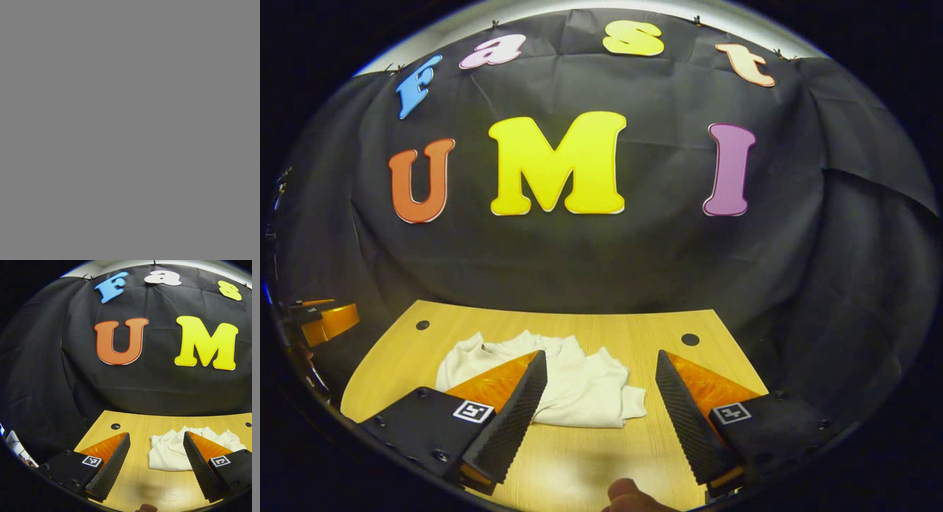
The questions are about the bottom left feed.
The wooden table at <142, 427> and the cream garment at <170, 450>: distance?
roughly 260 millimeters

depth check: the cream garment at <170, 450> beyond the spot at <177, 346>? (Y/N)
N

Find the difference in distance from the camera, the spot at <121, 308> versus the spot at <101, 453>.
roughly 540 millimeters

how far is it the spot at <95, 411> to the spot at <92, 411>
roughly 25 millimeters

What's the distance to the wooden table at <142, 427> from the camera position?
roughly 607 millimeters

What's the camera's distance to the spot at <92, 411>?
roughly 889 millimeters

